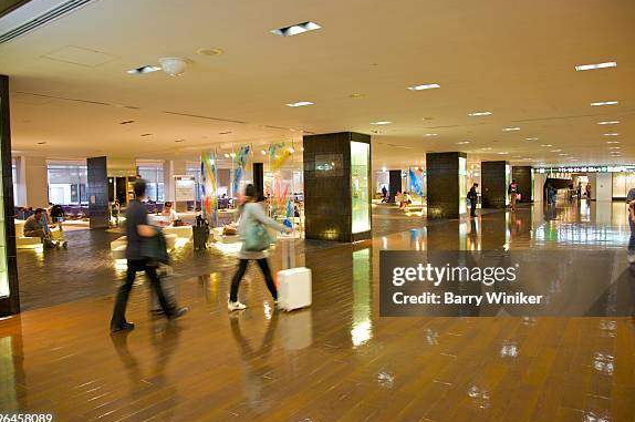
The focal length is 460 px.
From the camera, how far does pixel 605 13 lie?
162 inches

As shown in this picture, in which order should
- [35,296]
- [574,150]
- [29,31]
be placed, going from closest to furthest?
[29,31], [35,296], [574,150]

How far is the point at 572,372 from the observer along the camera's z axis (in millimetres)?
3812

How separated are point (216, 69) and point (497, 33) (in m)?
3.35

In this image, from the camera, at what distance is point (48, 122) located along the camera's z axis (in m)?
10.2

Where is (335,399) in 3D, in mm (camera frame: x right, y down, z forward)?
(137, 1404, 3411)

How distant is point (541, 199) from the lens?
39.4 metres

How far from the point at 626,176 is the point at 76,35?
151ft

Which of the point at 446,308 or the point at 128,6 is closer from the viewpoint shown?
the point at 128,6

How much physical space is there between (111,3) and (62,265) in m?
7.86

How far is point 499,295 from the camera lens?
654cm

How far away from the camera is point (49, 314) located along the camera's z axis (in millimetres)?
5945

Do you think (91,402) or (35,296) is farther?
(35,296)

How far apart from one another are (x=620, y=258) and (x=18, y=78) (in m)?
10.9

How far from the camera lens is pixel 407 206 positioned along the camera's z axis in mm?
27126

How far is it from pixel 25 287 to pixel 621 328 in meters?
8.62

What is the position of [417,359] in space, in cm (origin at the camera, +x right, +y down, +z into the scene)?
(92, 136, 418)

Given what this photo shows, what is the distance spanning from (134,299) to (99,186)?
1615cm

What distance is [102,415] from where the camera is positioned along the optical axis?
321cm

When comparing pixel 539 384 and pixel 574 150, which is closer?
pixel 539 384

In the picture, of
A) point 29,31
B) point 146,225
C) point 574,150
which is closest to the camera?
point 29,31

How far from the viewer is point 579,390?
11.4ft

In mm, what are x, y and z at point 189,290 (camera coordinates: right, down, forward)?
(-1995, 1244, 7132)
